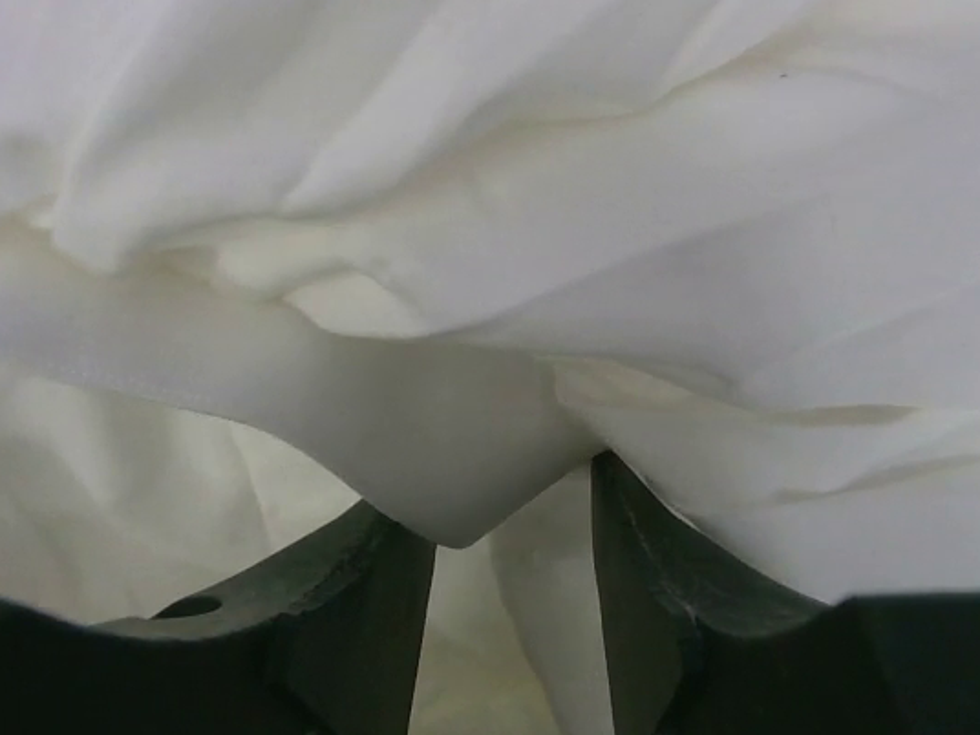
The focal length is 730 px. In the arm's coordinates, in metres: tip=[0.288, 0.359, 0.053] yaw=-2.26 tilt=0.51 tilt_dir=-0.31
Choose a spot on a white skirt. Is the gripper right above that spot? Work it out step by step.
White skirt: at (447, 430)
Where the gripper would land: (514, 471)
Offset right in the image ≈ -0.013 m
Offset up in the image ≈ 0.009 m
Image right, in the arm's axes = (cos(yaw), sin(yaw)) = (cos(-2.26), sin(-2.26)) = (-0.636, -0.772)
Image up, in the arm's axes = (-sin(yaw), cos(yaw)) = (0.772, -0.636)
Move = offset right · image right + offset up · image up = -0.013 · (-0.636, -0.772) + 0.009 · (0.772, -0.636) = (0.015, 0.004) m
Target = tip + move = (0.288, 0.359) + (0.015, 0.004) = (0.303, 0.363) m
Length of the move = √(0.015² + 0.004²) = 0.016 m
Lined up (within 0.02 m)? 0.016 < 0.02, so yes
